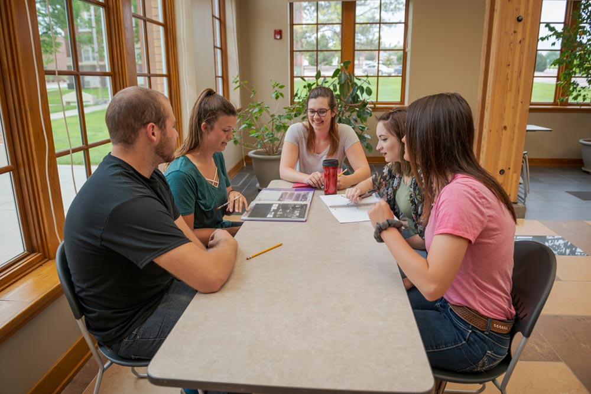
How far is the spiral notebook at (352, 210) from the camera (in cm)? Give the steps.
Edge pixels: (319, 197), (378, 200)
Real span across the line of sight ~ 26.7 cm
Span in pixels = sqrt((378 - 319)**2 + (200 - 197)**2) = 59 px
Focal length ~ 430 px
Depth = focal length * real span / span in pixels = 430 * 26.7 / 59 = 194.6 cm
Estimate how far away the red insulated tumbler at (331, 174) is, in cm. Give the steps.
Edge pixels: (330, 158), (330, 194)
Real span across the line of sight ~ 18.0 cm
Span in pixels = 194 - 158 = 36 px
Depth = focal length * real span / span in pixels = 430 * 18.0 / 36 = 215.0 cm
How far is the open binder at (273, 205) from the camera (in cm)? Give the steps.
Edge pixels: (241, 219), (314, 191)
Real span across the line of sight ~ 35.8 cm
Span in pixels = sqrt((314 - 241)**2 + (219 - 191)**2) = 78 px
Depth = focal length * real span / span in pixels = 430 * 35.8 / 78 = 197.4 cm
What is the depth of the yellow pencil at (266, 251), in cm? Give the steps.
Edge pixels: (245, 259), (282, 243)
Real span across the line of sight ~ 13.3 cm
Span in pixels = sqrt((282 - 245)**2 + (259 - 243)**2) = 40 px
Depth = focal length * real span / span in pixels = 430 * 13.3 / 40 = 143.0 cm
